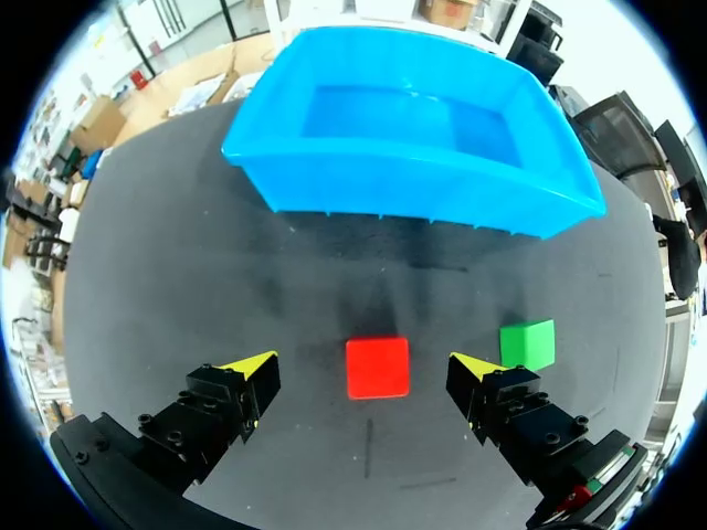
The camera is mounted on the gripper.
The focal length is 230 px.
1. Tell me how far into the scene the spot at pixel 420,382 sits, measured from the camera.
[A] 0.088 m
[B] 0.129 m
[B] 0.129 m
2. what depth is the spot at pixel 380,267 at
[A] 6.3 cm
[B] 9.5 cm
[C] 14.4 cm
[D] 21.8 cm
[C] 14.4 cm
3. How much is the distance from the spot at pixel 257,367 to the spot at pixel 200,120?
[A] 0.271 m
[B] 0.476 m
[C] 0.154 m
[A] 0.271 m
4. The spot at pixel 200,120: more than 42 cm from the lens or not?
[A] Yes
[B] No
[B] No
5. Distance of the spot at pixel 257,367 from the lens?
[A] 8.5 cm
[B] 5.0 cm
[A] 8.5 cm
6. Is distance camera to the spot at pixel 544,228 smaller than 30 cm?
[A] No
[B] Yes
[B] Yes
